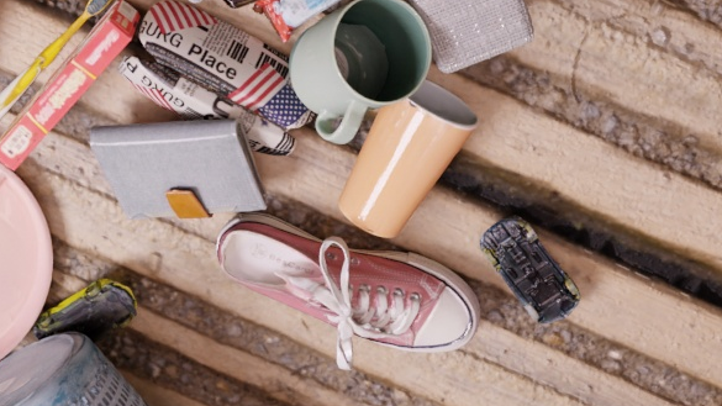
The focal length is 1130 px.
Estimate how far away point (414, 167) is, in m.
0.901
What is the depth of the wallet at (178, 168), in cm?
94.5
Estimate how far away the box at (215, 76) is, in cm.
94.2
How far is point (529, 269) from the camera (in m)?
0.968
